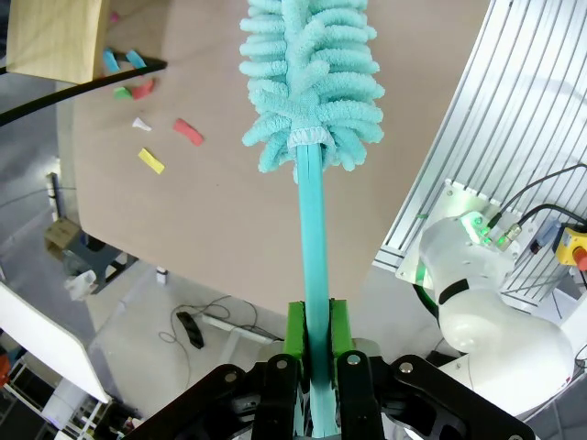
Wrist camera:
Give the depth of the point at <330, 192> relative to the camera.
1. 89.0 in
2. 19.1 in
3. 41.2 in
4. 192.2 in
2
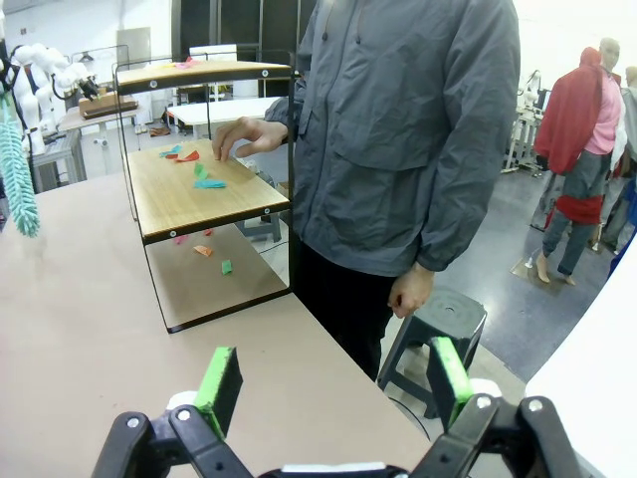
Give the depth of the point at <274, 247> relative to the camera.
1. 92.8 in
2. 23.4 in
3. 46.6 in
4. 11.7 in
1
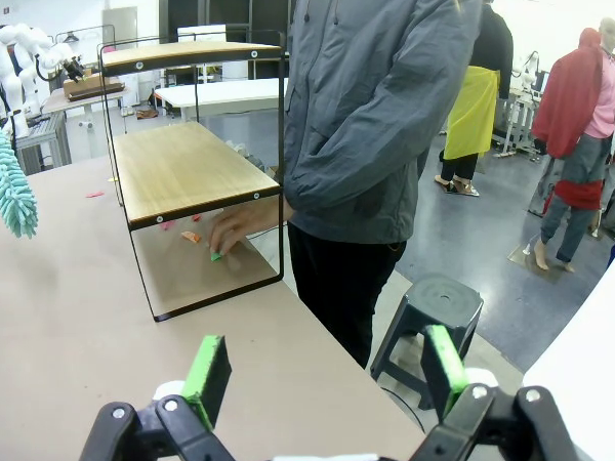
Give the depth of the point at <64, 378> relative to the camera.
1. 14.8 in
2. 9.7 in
1
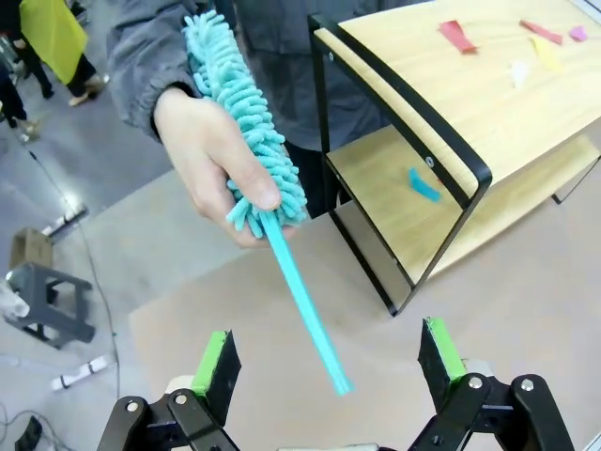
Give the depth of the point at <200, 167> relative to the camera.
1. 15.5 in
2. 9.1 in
2
